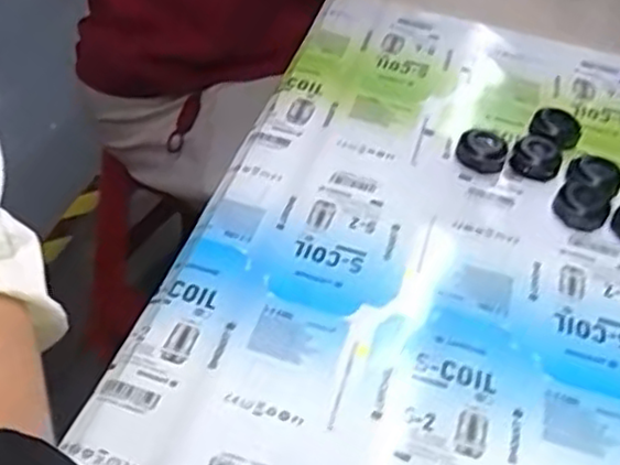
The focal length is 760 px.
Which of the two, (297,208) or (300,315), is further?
(297,208)

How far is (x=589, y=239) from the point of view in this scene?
43.0 cm

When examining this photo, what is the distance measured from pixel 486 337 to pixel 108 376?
0.590ft

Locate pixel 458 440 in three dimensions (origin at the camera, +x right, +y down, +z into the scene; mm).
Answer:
(64, 89, 331)

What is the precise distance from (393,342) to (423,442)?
0.053 metres

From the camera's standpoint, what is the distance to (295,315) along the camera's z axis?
1.213 ft

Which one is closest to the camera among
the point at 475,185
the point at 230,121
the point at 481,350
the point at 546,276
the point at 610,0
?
the point at 481,350

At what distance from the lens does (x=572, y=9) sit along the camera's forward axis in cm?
68.0

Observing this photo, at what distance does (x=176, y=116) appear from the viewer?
0.774 m

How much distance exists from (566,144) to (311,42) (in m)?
0.189

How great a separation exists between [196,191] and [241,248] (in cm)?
38.6

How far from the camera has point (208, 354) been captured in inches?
13.71

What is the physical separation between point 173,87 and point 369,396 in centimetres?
52.1

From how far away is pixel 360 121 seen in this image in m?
0.487

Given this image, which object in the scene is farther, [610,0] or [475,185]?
[610,0]

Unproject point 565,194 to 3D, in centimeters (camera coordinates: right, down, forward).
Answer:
(14.6, -2.2, 44.3)

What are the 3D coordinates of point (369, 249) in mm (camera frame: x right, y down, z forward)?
(32, 9, 409)

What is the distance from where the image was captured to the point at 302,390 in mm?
339

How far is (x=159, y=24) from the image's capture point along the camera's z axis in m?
0.753

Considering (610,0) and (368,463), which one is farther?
(610,0)

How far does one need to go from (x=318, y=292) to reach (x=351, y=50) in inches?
9.09

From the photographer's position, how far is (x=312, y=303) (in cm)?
37.6

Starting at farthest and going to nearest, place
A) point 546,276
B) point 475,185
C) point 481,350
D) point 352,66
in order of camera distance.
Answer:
point 352,66, point 475,185, point 546,276, point 481,350
